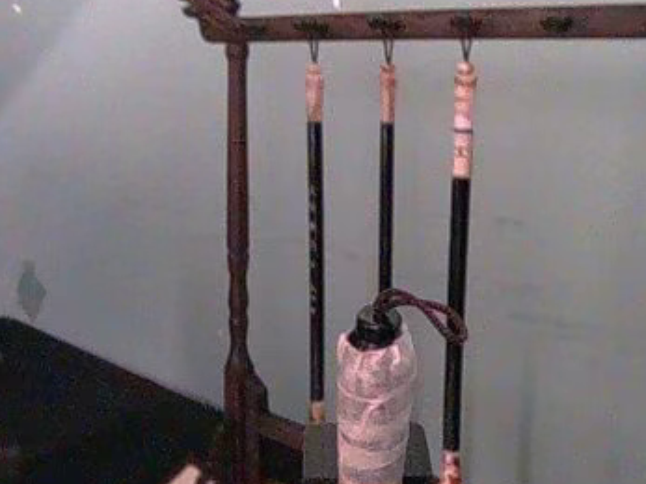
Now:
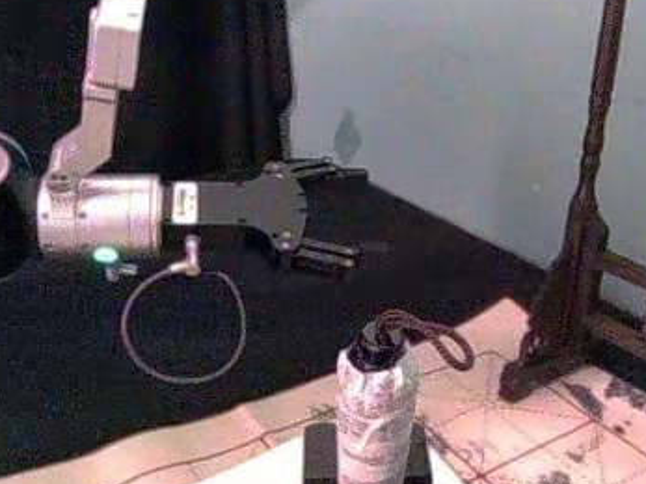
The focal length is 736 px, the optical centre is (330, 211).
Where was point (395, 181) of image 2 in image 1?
[84, 334]
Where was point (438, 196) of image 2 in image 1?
[129, 349]
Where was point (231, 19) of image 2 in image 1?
out of view
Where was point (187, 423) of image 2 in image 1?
out of view
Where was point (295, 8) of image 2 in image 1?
out of view
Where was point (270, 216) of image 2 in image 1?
out of view
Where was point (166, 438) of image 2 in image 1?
out of view
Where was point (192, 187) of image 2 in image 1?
out of view
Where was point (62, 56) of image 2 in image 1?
out of view
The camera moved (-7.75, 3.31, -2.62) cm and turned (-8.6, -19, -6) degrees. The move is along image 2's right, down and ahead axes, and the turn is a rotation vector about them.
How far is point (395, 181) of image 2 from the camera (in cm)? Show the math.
Same point in image 1: (84, 334)
Lens distortion: small
Without the rotation = (84, 334) rotated by (8.6, 19, 6) degrees = (333, 206)
Disparity in x = 333 - 395 = -62 px
Pixels from centre = 333 - 330 = 3 px
Depth = (focal length · move right - pixels from centre · move ahead) / disparity = (736 · (-7.75) - 3 · (-2.62)) / (-62) = (-5704 - (-7.86)) / (-62) = -5696.14 / (-62) = 91.9 cm
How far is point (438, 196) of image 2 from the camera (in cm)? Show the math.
Same point in image 1: (129, 349)
Lens distortion: small
Without the rotation = (129, 349) rotated by (8.6, 19, 6) degrees = (372, 225)
Disparity in x = 372 - 438 = -66 px
Pixels from centre = 372 - 330 = 42 px
Depth = (focal length · move right - pixels from centre · move ahead) / disparity = (736 · (-7.75) - 42 · (-2.62)) / (-66) = (-5704 - (-110.04)) / (-66) = -5593.96 / (-66) = 84.8 cm
